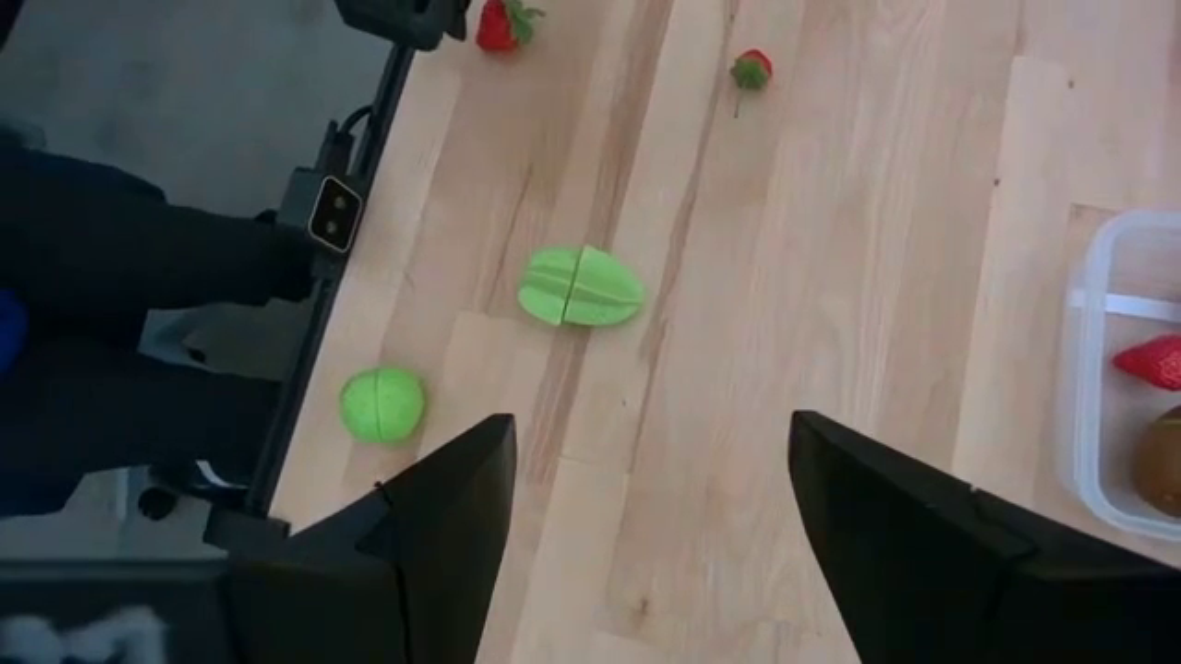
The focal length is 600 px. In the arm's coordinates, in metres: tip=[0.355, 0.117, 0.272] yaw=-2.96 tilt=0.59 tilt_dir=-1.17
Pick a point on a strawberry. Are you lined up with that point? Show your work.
Strawberry: pixel (1150, 360)
Where the gripper would land: (669, 459)
Error right in the picture ~ 0.271 m
Error up in the picture ~ 0.055 m
Picture right, in the arm's axes = (cos(yaw), sin(yaw)) = (cos(-2.96), sin(-2.96)) = (-0.984, -0.181)
Picture up, in the arm's axes = (-sin(yaw), cos(yaw)) = (0.181, -0.984)
Move = error right * picture right + error up * picture up = 0.271 * (-0.984, -0.181) + 0.055 * (0.181, -0.984) = (-0.257, -0.103) m
New position = tip + move = (0.355, 0.117) + (-0.257, -0.103) = (0.098, 0.014) m
Distance to move = sqrt((-0.257)**2 + (-0.103)**2) = 0.277 m
Lined up (within 0.02 m)? 0.277 >= 0.02, so no
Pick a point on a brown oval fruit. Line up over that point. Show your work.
Brown oval fruit: pixel (1157, 450)
Where the gripper would land: (669, 459)
Error right in the picture ~ 0.260 m
Error up in the picture ~ 0.005 m
Picture right, in the arm's axes = (cos(yaw), sin(yaw)) = (cos(-2.96), sin(-2.96)) = (-0.984, -0.181)
Picture up, in the arm's axes = (-sin(yaw), cos(yaw)) = (0.181, -0.984)
Move = error right * picture right + error up * picture up = 0.260 * (-0.984, -0.181) + 0.005 * (0.181, -0.984) = (-0.255, -0.052) m
New position = tip + move = (0.355, 0.117) + (-0.255, -0.052) = (0.100, 0.065) m
Distance to move = sqrt((-0.255)**2 + (-0.052)**2) = 0.260 m
Lined up already (within 0.02 m)? 0.260 >= 0.02, so no
